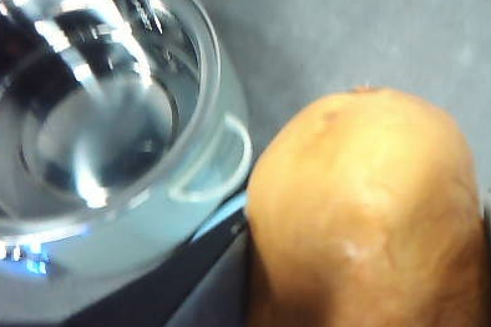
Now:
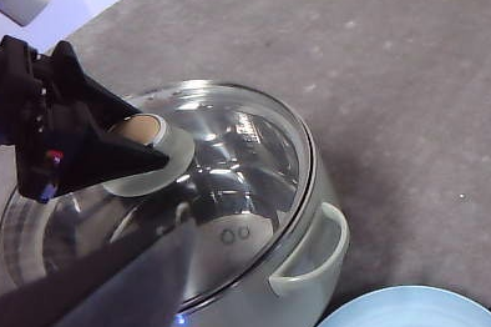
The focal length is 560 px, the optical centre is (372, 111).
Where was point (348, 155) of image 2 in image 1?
[254, 27]
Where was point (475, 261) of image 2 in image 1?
hidden
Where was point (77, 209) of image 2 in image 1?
out of view
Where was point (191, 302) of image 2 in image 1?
[87, 220]
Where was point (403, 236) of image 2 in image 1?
hidden
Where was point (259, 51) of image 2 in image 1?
out of view
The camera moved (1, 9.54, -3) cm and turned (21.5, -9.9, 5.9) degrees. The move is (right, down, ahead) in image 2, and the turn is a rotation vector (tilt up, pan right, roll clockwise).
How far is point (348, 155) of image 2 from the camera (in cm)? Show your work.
Same point in image 1: (254, 27)
Lens distortion: small
Corrected for the turn = (254, 27) rotated by (-21.5, 9.9, -5.9) degrees = (355, 247)
Parallax in y = 247 − 155 = 92 px
Pixels from centre = 247 − 111 = 136 px
Depth = (focal length × move down − pixels from centre × move ahead) / parallax = (560 × 9.54 − 136 × (-3)) / 92 = (5342.4 − (-408)) / 92 = 5750.4 / 92 = 62.5 cm
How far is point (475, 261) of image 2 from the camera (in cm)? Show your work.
Same point in image 1: hidden, so can't triangulate
Depth by eye ≈ 50.7 cm
